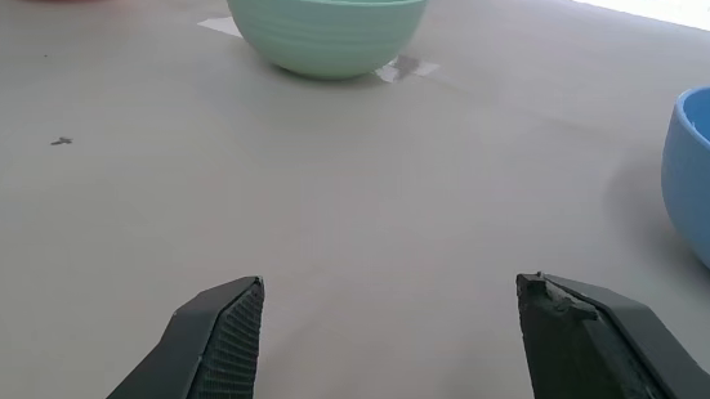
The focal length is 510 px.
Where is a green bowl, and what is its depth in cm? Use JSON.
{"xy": [290, 7], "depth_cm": 27.0}
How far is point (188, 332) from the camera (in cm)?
7.4
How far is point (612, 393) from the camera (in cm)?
6.5
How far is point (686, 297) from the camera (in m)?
0.190
